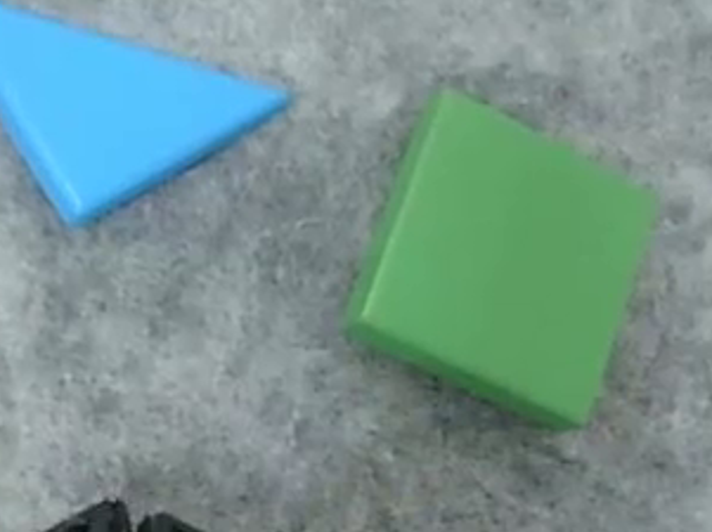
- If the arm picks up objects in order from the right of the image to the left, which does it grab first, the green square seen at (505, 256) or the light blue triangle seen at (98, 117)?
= the green square
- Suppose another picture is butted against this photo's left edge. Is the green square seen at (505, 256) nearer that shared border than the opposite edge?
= no
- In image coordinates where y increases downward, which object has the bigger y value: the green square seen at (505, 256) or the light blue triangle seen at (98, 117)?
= the green square
